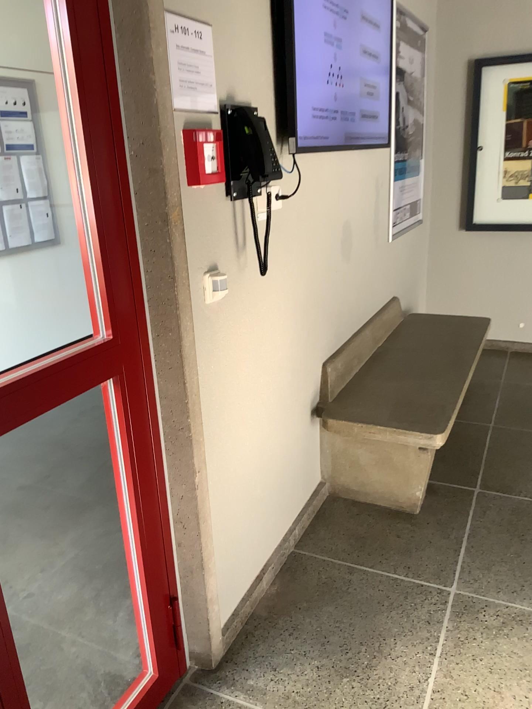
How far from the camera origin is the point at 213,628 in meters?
1.79

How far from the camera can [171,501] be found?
1.63m

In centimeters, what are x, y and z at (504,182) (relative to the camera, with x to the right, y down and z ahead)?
(164, -117, 409)

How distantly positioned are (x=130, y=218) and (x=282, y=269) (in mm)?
824

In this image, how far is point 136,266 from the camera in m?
1.43

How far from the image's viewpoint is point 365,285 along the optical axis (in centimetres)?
314

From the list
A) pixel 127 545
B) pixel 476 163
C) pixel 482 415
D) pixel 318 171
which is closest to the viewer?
pixel 127 545

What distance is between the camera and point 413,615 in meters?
1.98

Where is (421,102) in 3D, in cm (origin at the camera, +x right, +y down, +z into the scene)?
(98, -160, 379)

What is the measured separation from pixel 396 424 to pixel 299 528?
0.59 meters

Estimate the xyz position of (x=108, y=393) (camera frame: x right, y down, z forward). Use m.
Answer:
(-0.38, 0.10, 1.40)

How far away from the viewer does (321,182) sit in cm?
241

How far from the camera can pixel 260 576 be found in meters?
2.17

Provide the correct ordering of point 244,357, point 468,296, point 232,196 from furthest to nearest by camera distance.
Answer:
point 468,296, point 244,357, point 232,196

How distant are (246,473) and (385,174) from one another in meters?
2.00

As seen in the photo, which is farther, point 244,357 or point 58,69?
point 244,357

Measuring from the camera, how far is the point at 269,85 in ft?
6.16

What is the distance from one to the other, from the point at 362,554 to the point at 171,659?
88 cm

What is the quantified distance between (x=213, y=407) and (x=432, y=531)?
120 cm

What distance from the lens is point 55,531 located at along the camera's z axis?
2.53 metres

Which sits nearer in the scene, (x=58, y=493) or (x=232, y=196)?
(x=232, y=196)

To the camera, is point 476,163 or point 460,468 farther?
point 476,163

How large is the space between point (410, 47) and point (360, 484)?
2.66 m
